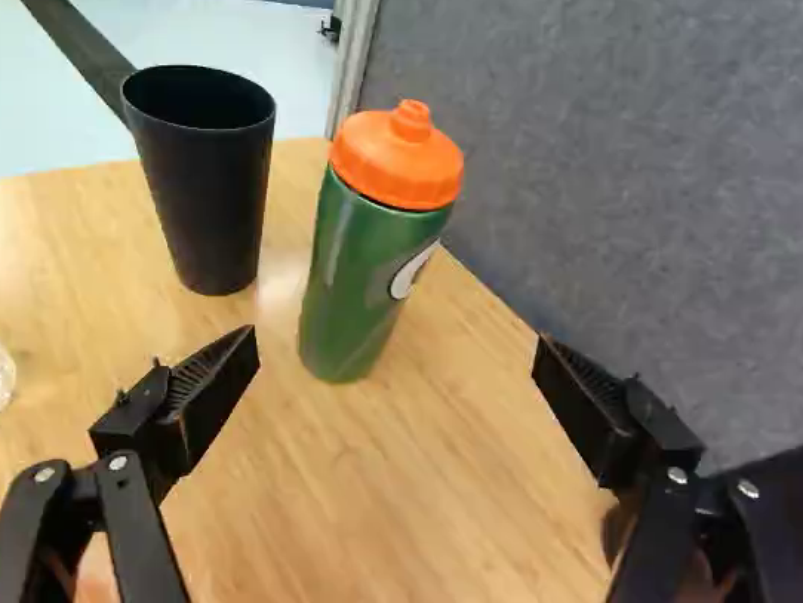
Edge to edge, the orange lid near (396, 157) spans fifty millimetres.
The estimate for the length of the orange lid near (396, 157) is seventy-one millimetres.
